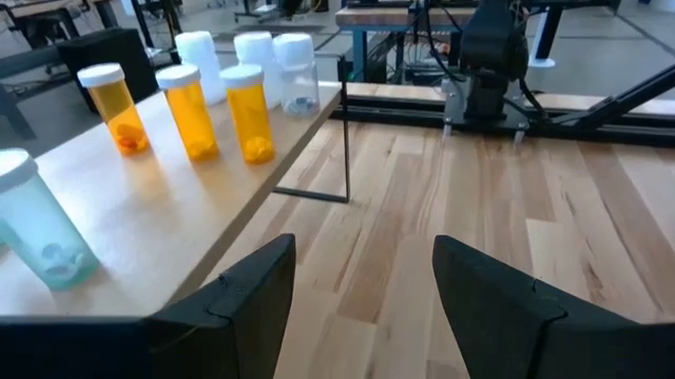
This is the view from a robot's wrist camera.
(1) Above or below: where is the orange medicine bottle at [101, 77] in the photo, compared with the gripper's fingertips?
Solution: above
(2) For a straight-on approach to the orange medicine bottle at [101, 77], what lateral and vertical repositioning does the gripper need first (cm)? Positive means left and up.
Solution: [16.8, 5.1]
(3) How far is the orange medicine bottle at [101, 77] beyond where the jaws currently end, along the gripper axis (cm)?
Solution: 13.8
